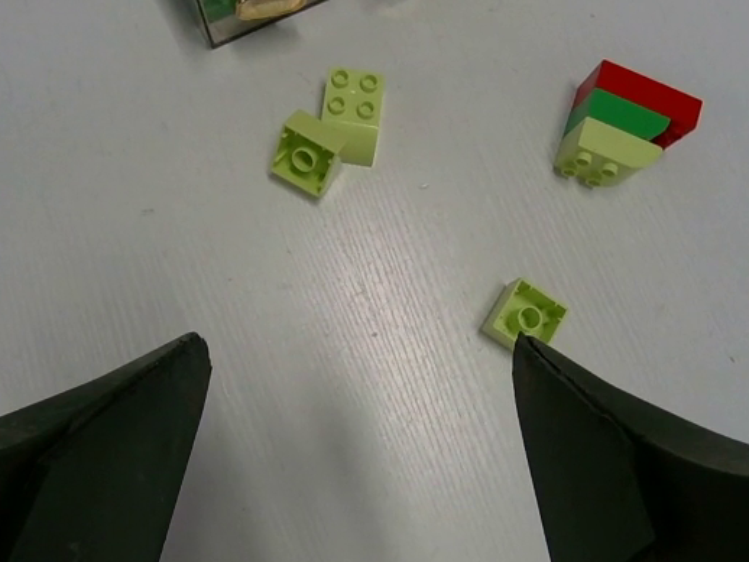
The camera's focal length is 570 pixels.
**Shove the small lime brick @ x=522, y=309 toward the green brick @ x=352, y=104: does it go left or right in this picture?**
left

**To slide the small lime brick @ x=522, y=309 toward the centre of the photo, which side of it should I push, right or left?**
right

